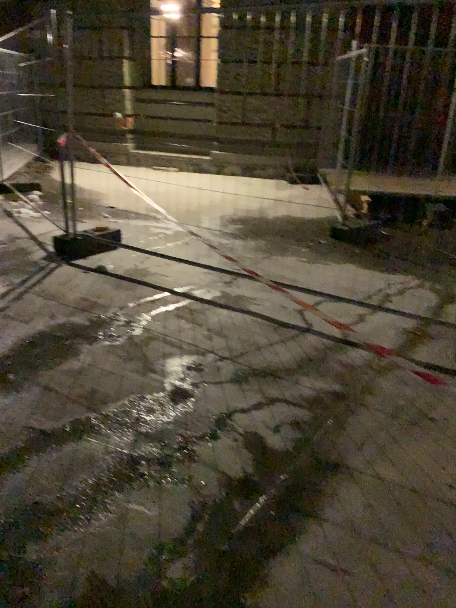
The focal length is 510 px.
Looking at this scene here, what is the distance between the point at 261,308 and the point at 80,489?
2.02 meters

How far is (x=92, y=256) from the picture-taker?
14.8 ft

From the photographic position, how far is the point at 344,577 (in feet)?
5.19

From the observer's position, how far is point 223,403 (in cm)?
248

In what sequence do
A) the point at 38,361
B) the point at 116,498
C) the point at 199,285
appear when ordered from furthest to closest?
the point at 199,285 > the point at 38,361 > the point at 116,498

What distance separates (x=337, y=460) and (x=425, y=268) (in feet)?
10.6

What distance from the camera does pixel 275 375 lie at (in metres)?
2.77

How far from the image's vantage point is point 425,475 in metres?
2.06

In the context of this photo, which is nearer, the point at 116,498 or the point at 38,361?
the point at 116,498

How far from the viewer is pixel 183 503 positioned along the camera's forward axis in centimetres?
185

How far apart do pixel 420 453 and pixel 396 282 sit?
244 centimetres

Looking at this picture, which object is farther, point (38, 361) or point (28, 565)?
point (38, 361)

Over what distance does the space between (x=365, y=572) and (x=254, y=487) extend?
1.66ft

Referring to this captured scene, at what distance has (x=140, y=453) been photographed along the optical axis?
2.09m

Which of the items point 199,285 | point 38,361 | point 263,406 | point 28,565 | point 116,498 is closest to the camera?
point 28,565

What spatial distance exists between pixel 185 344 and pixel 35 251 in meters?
2.27

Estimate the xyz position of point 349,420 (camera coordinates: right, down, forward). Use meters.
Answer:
(0.58, 0.58, 2.40)

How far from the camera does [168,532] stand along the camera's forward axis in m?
1.71

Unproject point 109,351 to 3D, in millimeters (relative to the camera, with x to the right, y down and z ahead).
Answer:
(-681, 313, 2920)

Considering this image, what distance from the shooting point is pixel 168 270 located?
4.24m

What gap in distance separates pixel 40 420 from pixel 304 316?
1.94 m

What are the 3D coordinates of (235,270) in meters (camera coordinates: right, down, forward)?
(0.07, -0.23, 4.30)

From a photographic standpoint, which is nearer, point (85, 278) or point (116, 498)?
point (116, 498)
